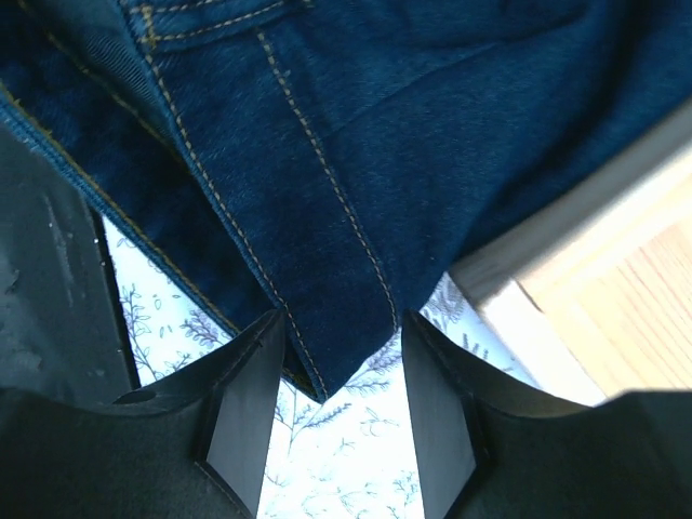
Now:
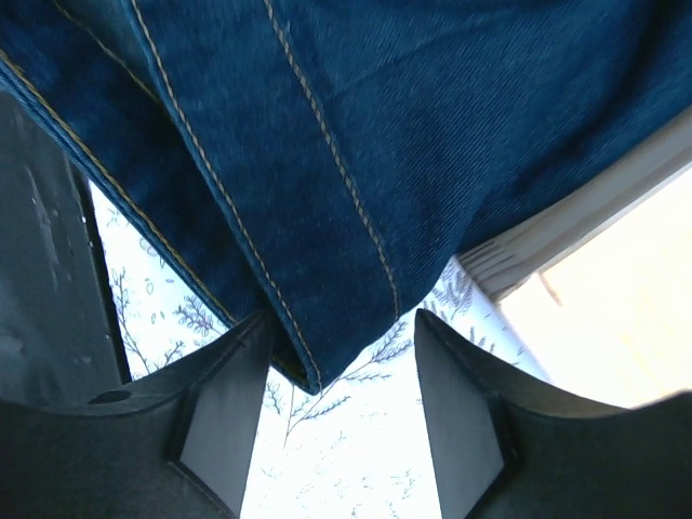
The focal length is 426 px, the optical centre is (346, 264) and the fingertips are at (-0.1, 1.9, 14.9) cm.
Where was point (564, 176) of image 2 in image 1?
[544, 188]
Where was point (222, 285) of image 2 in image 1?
[232, 308]
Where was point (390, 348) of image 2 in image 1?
[387, 356]
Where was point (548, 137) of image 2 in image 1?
[531, 155]
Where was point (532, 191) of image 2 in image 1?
[515, 205]
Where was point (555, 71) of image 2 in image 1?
[536, 97]
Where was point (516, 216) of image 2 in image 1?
[498, 229]
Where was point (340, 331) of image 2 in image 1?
[340, 342]
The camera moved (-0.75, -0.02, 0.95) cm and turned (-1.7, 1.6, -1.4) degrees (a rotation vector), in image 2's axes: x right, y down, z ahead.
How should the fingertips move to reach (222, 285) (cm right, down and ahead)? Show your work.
Same point in image 1: (232, 308)
Lens distortion: small
Corrected for the turn = (232, 308) rotated by (1.7, -1.6, 1.4) degrees = (219, 293)
Parallax in y = 293 − 285 = 8 px, too small to triangulate
Depth ≈ 14.7 cm
Right of the camera = (x − centre x) × depth / focal length = (222 − 346) × 14.7 / 426 = -4.3 cm
Down from the camera = (y − centre y) × depth / focal length = (285 − 264) × 14.7 / 426 = 0.7 cm
Offset = (right, down, depth) − fingertips = (-4.3, 0.7, 14.7) − (-0.1, 1.9, 14.9) = (-4.2, -1.2, -0.2) cm
Between the fingers? maybe
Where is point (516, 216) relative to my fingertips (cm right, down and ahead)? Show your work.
Same point in image 1: (498, 229)
Lens distortion: small
Corrected for the turn = (498, 229) rotated by (1.7, -1.6, 1.4) degrees = (486, 220)
Parallax in x = 486 − 516 = -30 px
Pixels from centre = 486 − 346 = 140 px
Depth = (focal length × move right − pixels from centre × move ahead) / parallax = (426 × (-0.75) − 140 × 0.95) / (-30) = (-319.5 − 133) / (-30) = -452.5 / (-30) = 15.1 cm
Right of the camera = (x − centre x) × depth / focal length = (516 − 346) × 15.1 / 426 = 6.0 cm
Down from the camera = (y − centre y) × depth / focal length = (216 − 264) × 15.1 / 426 = -1.7 cm
Offset = (right, down, depth) − fingertips = (6.0, -1.7, 15.1) − (-0.1, 1.9, 14.9) = (6.1, -3.6, 0.2) cm
Between the fingers? no
